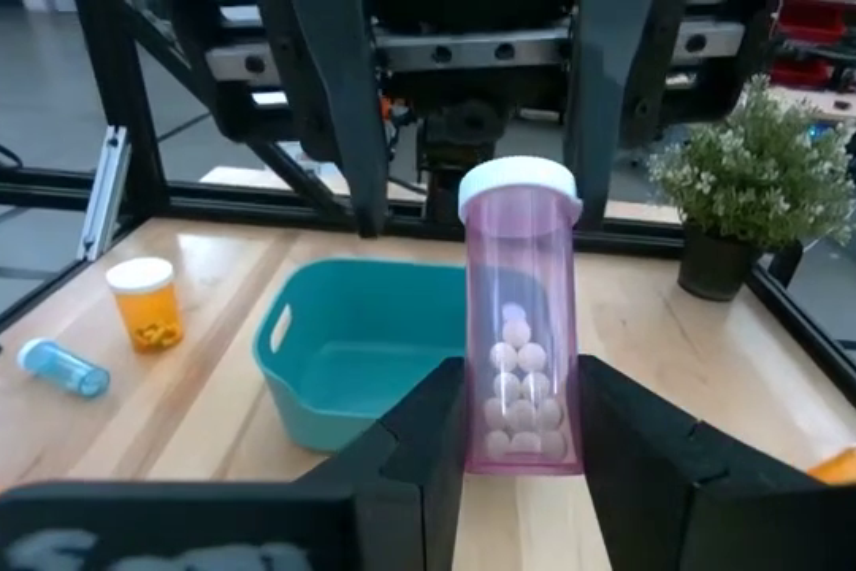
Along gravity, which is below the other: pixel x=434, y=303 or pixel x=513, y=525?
pixel x=513, y=525
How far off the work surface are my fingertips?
0.216 metres
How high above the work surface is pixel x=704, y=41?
0.275 metres
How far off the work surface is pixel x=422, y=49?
0.265 metres
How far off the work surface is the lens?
0.289 metres
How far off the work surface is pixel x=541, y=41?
0.270 metres
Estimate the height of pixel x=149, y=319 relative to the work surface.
0.030 metres
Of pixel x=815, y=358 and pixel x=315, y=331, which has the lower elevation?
pixel x=815, y=358
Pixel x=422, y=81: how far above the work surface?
0.254 metres
